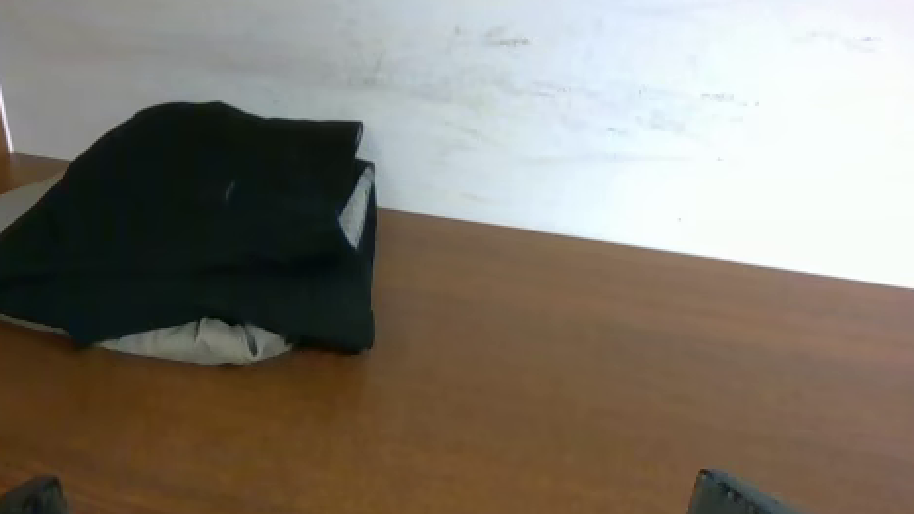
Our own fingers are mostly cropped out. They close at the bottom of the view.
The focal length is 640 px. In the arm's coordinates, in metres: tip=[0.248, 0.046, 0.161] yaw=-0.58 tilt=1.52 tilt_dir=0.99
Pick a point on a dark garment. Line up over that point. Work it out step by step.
Dark garment: pixel (179, 232)
Spot straight below the gripper: below the image
Error right in the image ≈ -0.137 m
Error up in the image ≈ 0.344 m
Image right, in the arm's axes = (cos(yaw), sin(yaw)) = (cos(-0.58), sin(-0.58)) = (0.836, -0.548)
Image up, in the arm's axes = (-sin(yaw), cos(yaw)) = (0.548, 0.836)
Move = error right × image right + error up × image up = -0.137 × (0.836, -0.548) + 0.344 × (0.548, 0.836) = (0.074, 0.363) m
Goal = tip + move = (0.248, 0.046) + (0.074, 0.363) = (0.322, 0.409) m
Length of the move = √(0.074² + 0.363²) = 0.370 m
Already lined up (within 0.02 m)? 0.370 ≥ 0.02, so no
